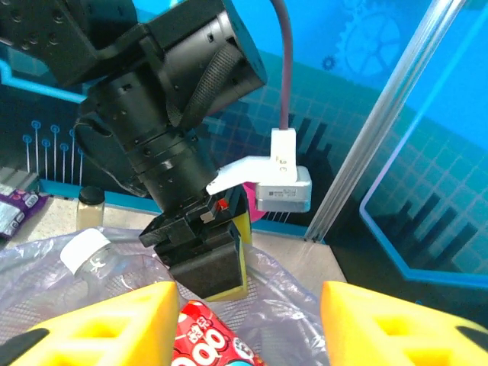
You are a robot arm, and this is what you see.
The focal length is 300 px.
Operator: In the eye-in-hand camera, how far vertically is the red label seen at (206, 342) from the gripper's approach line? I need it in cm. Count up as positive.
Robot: -9.3
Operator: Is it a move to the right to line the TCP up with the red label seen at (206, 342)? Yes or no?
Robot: no
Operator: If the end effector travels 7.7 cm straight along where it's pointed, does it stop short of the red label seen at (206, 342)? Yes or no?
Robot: no
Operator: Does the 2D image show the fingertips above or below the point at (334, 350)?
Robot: above
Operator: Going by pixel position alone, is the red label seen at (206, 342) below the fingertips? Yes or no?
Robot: yes
